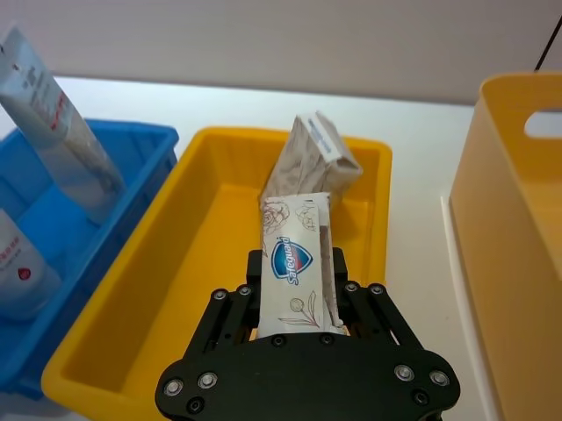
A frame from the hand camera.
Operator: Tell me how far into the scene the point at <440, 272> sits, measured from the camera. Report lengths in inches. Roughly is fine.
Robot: approx. 12 in
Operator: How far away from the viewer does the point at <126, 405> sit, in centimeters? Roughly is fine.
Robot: approx. 18 cm
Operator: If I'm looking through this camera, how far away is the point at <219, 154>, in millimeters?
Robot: approx. 341 mm
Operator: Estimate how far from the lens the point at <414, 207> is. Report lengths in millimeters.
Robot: approx. 346 mm
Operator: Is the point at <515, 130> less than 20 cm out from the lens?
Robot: no
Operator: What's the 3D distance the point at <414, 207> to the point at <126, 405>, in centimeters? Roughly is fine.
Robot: approx. 29 cm
